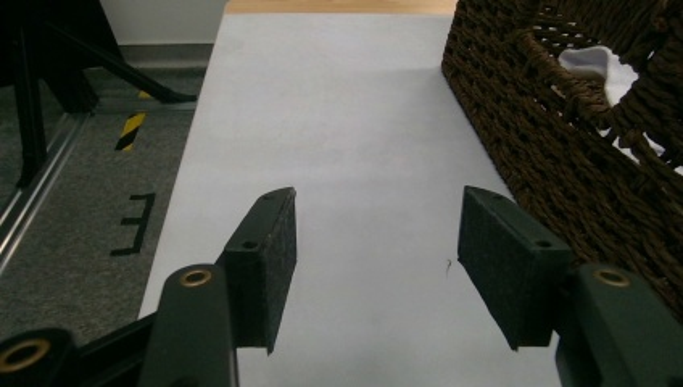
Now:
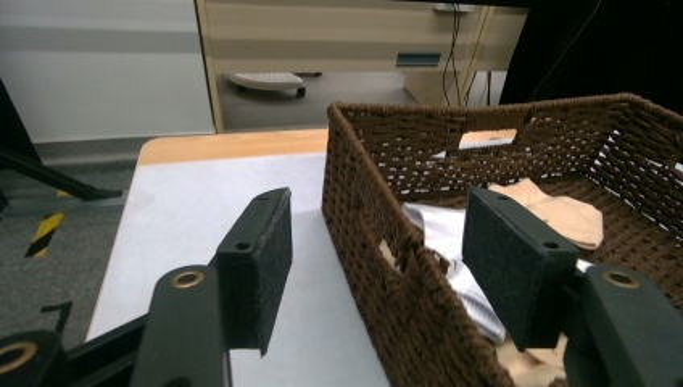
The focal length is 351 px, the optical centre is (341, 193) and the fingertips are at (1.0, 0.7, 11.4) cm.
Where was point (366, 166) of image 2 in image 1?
out of view
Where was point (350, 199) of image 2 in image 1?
[510, 18]
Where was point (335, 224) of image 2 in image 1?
[467, 74]
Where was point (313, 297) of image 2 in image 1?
[436, 153]
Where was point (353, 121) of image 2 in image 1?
out of view
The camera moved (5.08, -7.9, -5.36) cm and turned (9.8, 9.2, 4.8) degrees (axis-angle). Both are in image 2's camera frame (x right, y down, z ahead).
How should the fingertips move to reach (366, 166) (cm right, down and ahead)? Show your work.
Match in image 1: out of view, so can't triangulate
Depth ≈ 24.8 cm
Right of the camera = (x − centre x) × depth / focal length = (366 − 341) × 24.8 / 351 = 1.8 cm
Down from the camera = (y − centre y) × depth / focal length = (166 − 193) × 24.8 / 351 = -1.9 cm
From the fingertips = (right, down, depth) − fingertips = (1.8, -1.9, 24.8) − (1.0, 0.7, 11.4) = (0.8, -2.6, 13.4) cm
Between the fingers? no
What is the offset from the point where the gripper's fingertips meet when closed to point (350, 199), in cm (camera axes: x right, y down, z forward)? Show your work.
Match in image 1: (510, 18)
Lens distortion: small
Without the rotation = (510, 18) rotated by (-9.8, -9.2, -4.8) degrees = (426, 86)
Parallax in y = 86 − 199 = -113 px
Pixels from centre = 86 − 193 = -107 px
Depth = (focal length × move down − pixels from centre × move ahead) / parallax = (351 × (-7.9) − (-107) × (-5.36)) / (-113) = (-2772.9 − 573.52) / (-113) = -3346.42 / (-113) = 29.6 cm
Right of the camera = (x − centre x) × depth / focal length = (350 − 341) × 29.6 / 351 = 0.8 cm
Down from the camera = (y − centre y) × depth / focal length = (199 − 193) × 29.6 / 351 = 0.5 cm
From the fingertips = (right, down, depth) − fingertips = (0.8, 0.5, 29.6) − (1.0, 0.7, 11.4) = (-0.2, -0.2, 18.2) cm
Between the fingers? no
